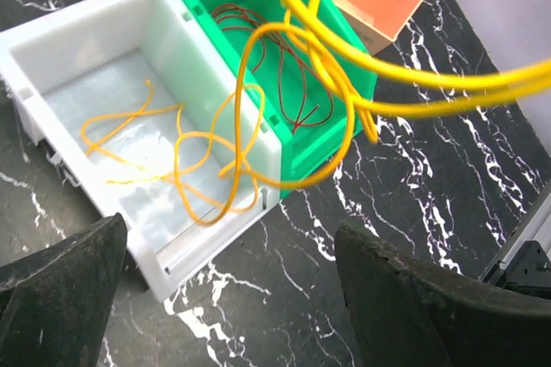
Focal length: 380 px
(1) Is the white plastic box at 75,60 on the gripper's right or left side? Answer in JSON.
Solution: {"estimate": "left"}
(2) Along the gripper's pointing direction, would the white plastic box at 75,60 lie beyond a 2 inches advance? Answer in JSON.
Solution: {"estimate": true}
